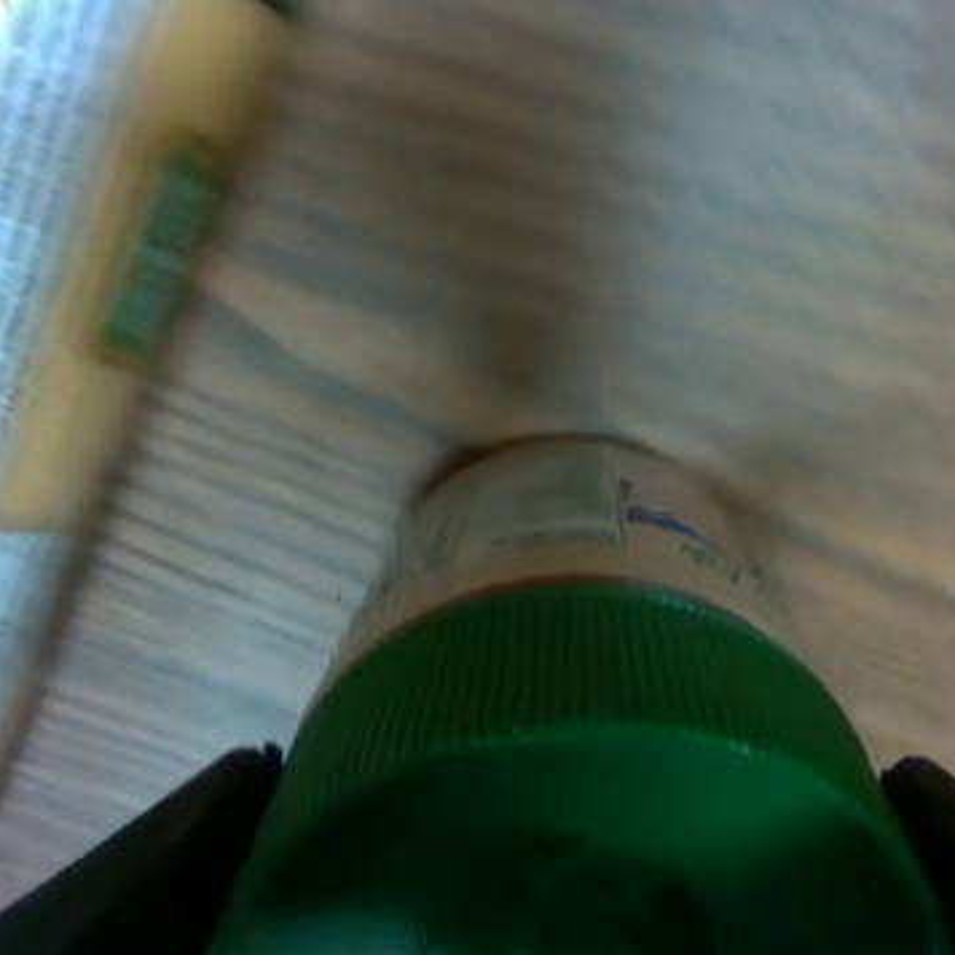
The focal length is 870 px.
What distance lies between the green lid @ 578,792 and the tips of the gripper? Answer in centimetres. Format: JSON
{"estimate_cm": 3.1}
